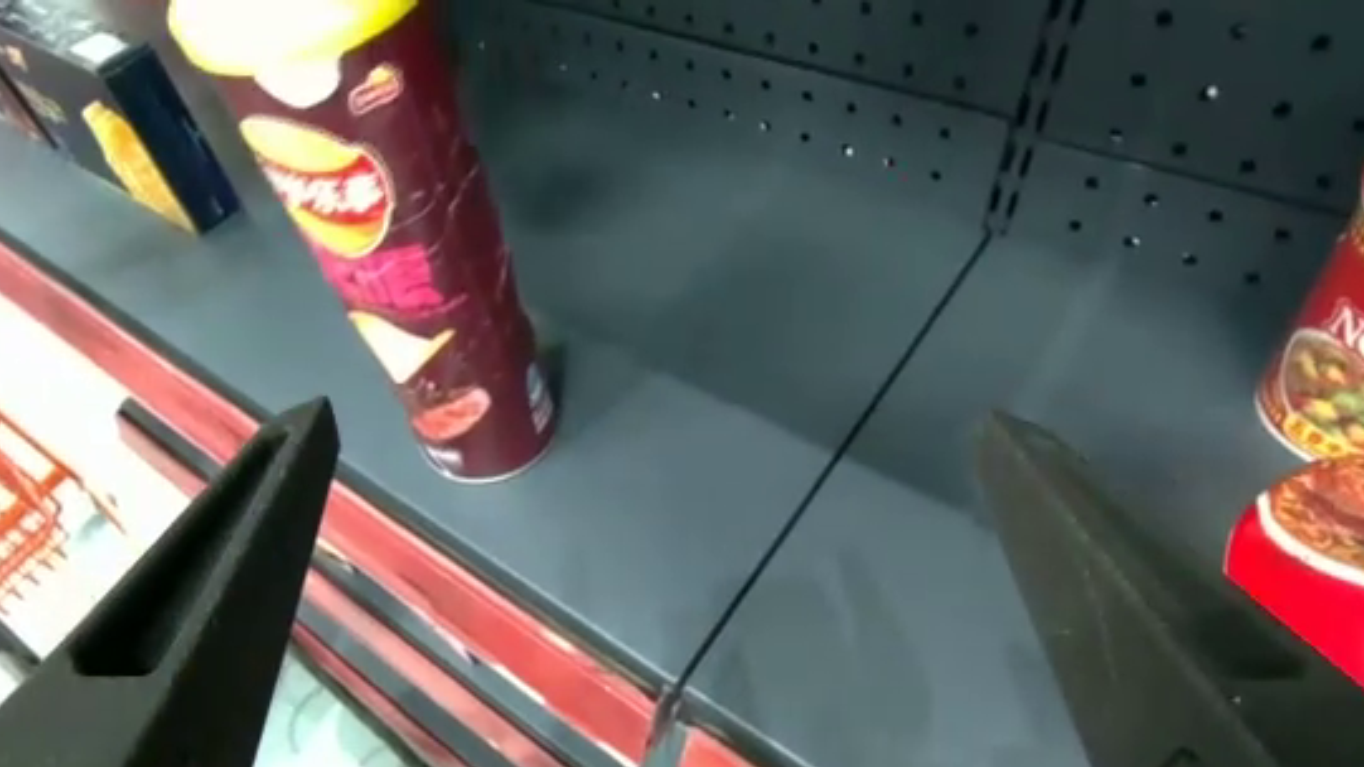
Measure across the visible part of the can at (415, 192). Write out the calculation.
Actual span ≈ 6.2 cm
Edges: (314, 254), (476, 156)
Span in the image = √((476 − 314)² + (254 − 156)²) = 189 px
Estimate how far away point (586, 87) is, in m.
0.526
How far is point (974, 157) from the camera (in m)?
0.408
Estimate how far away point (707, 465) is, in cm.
36.5
